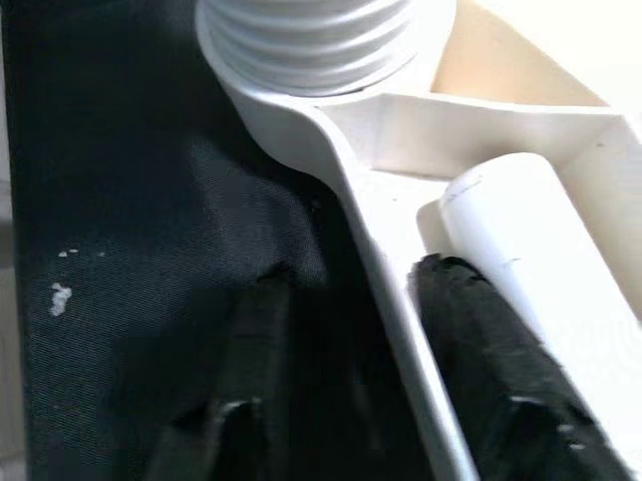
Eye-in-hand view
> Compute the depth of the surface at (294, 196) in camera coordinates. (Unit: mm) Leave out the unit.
117
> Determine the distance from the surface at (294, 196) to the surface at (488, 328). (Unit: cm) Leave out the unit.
6.5
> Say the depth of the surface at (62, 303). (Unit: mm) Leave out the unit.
105
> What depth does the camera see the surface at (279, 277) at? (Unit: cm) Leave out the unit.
8.7
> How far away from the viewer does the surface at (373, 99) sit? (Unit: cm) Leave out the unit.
9.0
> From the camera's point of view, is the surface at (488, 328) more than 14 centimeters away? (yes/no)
No
